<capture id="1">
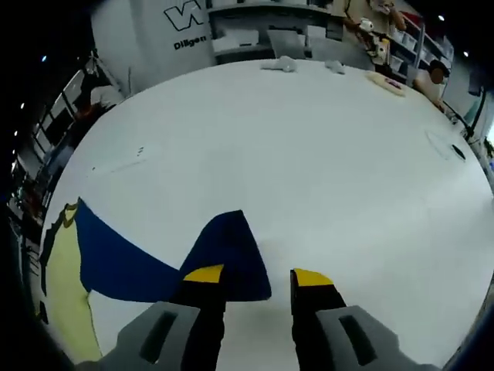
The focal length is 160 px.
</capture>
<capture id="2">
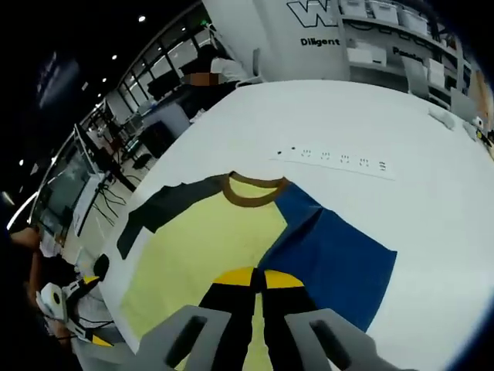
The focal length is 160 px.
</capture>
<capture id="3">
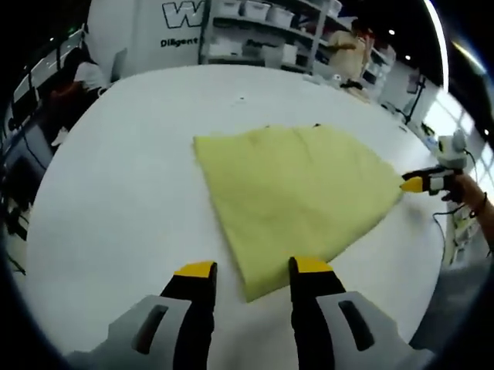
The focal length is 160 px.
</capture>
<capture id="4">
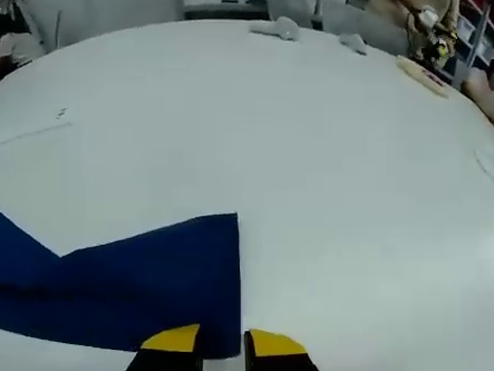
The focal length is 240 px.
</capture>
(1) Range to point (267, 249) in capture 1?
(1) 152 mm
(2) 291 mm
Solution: (1)
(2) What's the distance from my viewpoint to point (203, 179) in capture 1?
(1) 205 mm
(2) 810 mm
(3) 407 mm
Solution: (1)
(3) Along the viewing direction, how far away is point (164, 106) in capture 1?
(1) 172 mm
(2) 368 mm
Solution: (2)
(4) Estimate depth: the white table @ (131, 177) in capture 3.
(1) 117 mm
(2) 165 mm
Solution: (2)
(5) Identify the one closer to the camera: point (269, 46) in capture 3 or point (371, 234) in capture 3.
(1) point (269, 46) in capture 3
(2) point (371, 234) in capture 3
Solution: (2)
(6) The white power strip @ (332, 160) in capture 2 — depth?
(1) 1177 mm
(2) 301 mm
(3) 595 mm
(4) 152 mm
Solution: (2)
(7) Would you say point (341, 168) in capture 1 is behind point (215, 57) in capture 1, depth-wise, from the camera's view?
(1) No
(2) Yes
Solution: (1)
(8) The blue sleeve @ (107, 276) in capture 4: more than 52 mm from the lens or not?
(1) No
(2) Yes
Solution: (2)
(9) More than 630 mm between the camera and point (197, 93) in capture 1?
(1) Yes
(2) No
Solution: (2)
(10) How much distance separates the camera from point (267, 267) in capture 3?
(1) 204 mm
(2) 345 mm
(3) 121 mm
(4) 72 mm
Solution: (3)
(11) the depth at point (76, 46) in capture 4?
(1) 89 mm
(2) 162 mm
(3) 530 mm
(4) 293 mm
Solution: (3)
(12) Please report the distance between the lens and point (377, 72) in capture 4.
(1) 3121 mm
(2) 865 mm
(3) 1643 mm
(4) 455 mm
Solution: (4)
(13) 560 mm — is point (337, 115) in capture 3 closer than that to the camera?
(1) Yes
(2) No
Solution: (1)
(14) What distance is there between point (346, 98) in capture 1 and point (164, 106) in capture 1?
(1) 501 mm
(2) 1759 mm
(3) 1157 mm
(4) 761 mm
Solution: (1)
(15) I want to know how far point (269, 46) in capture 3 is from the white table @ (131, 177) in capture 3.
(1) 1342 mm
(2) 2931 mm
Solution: (2)
